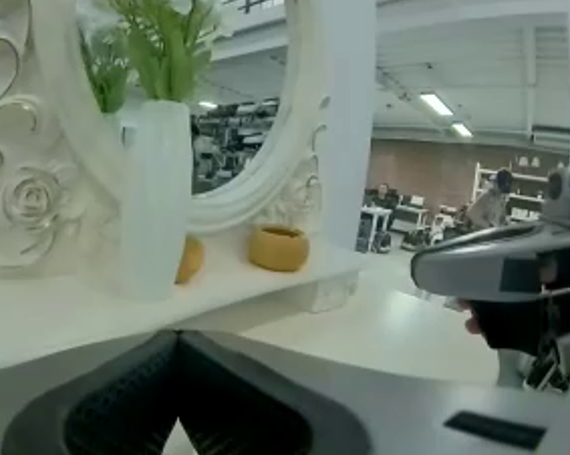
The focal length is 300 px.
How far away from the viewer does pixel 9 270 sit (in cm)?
23.0

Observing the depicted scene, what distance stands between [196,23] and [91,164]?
187mm

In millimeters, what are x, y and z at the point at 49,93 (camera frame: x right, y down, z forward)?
(-225, -132, 218)

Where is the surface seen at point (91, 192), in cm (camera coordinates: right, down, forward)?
(-21.3, -3.6, 29.0)

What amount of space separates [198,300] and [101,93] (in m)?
0.31

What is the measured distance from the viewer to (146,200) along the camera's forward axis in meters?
0.26

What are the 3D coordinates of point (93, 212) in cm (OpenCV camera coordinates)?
(-21.5, -1.3, 29.9)

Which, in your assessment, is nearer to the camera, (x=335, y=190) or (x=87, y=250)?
(x=87, y=250)

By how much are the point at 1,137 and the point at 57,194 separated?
84mm

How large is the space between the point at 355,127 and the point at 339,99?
130mm

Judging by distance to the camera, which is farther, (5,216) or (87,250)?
(87,250)

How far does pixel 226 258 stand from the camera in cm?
48.3

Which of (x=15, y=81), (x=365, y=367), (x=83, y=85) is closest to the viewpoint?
(x=15, y=81)

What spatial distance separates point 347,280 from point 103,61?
56.9 centimetres

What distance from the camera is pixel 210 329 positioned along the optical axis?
0.44 m

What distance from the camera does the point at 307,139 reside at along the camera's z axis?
605 mm

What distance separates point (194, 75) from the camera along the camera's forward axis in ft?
0.86

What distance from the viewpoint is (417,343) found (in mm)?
530

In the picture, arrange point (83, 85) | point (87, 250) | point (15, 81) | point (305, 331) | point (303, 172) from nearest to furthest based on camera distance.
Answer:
point (15, 81), point (83, 85), point (87, 250), point (305, 331), point (303, 172)

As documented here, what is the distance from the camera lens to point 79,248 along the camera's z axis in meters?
0.30

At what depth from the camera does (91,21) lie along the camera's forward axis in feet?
0.95

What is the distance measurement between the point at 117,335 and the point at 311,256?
1.371 ft
